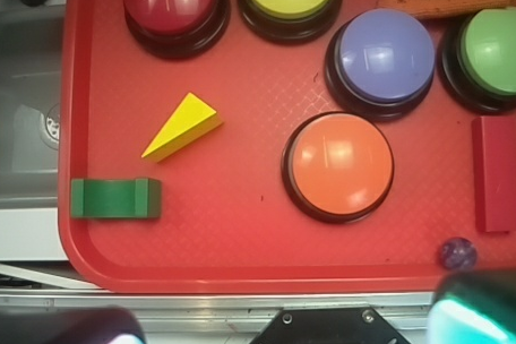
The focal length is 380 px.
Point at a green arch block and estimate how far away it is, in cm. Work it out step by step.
Location: (114, 198)
Opposite edges: (71, 198), (161, 198)
Size in pixels = 161 - 71 = 90 px
Physical size ≈ 6.6 cm
Distance from the camera = focal length · physical size / size in pixels = 380 · 6.6 / 90 = 27.9 cm
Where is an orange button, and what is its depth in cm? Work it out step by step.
Location: (338, 163)
Opposite edges: (288, 192), (387, 143)
Size in pixels = √((387 - 288)² + (192 - 143)²) = 110 px
Physical size ≈ 7.9 cm
Distance from the camera = focal length · physical size / size in pixels = 380 · 7.9 / 110 = 27.3 cm
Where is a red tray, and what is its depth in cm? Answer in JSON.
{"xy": [231, 251], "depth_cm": 29.0}
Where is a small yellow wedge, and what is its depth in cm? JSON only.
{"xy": [180, 128], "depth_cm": 27.0}
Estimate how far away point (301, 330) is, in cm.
26.4
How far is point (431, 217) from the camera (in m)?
0.294
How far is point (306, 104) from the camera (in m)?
0.298
